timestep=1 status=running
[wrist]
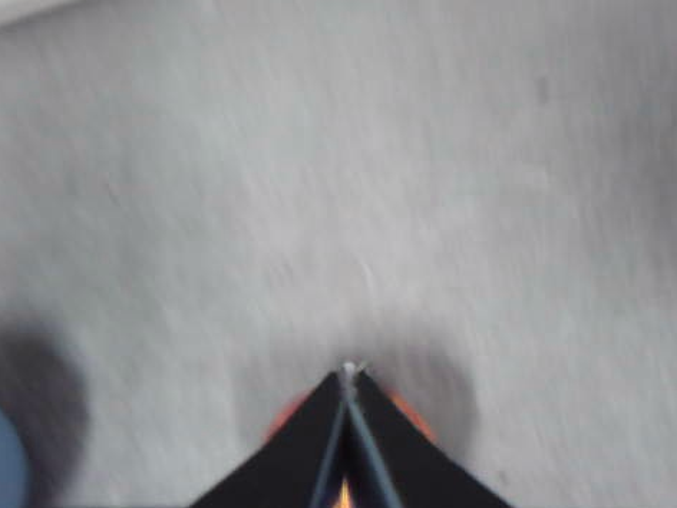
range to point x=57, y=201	15.9 in
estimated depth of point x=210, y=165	14.7 in
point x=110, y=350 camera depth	14.6 in
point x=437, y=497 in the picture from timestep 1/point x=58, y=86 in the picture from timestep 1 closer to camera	Point x=437, y=497 in the picture from timestep 1
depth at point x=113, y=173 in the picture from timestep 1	15.5 in
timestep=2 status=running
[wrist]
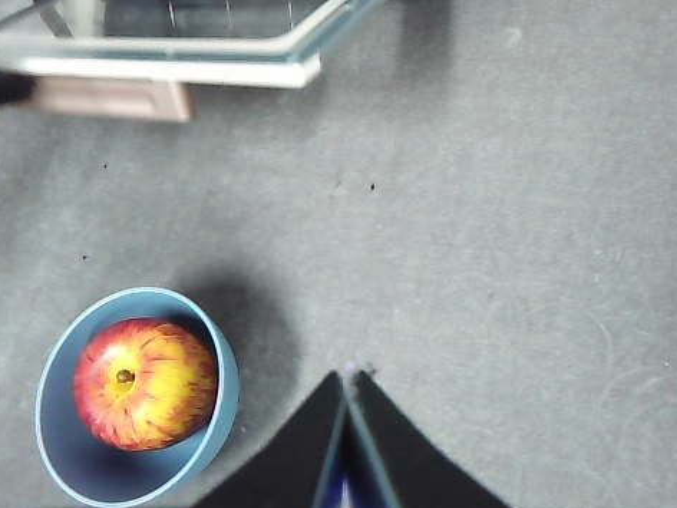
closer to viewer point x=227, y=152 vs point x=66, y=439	Point x=66, y=439
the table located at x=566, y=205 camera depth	14.5 in
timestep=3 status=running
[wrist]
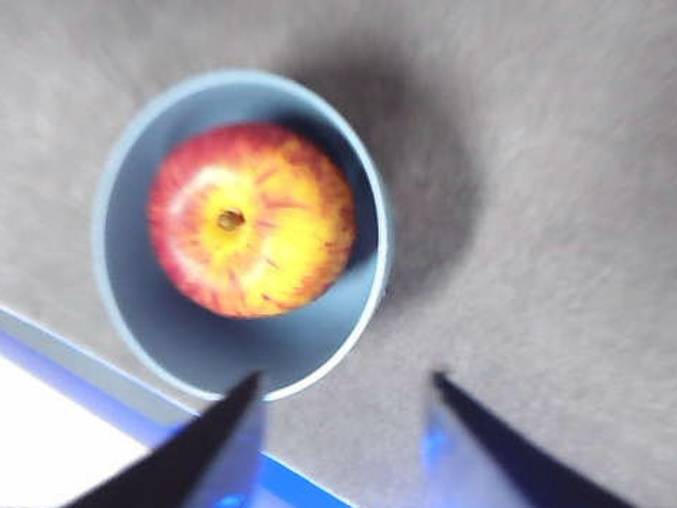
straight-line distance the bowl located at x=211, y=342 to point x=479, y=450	7.7 in
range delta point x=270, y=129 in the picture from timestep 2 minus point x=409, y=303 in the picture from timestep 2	3.0 in
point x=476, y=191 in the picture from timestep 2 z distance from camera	15.4 in
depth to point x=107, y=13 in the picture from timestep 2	21.9 in
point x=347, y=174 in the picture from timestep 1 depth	13.6 in
